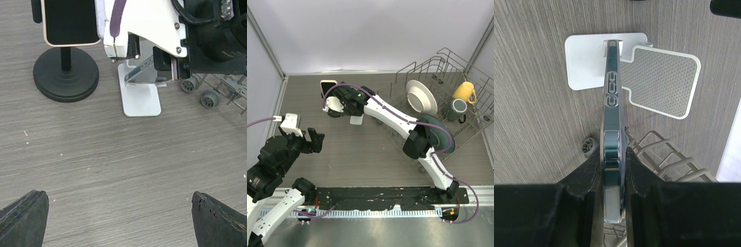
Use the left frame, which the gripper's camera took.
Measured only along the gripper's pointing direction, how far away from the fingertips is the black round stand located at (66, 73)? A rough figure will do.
about 34cm
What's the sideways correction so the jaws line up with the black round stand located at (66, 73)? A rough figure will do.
left: 9cm
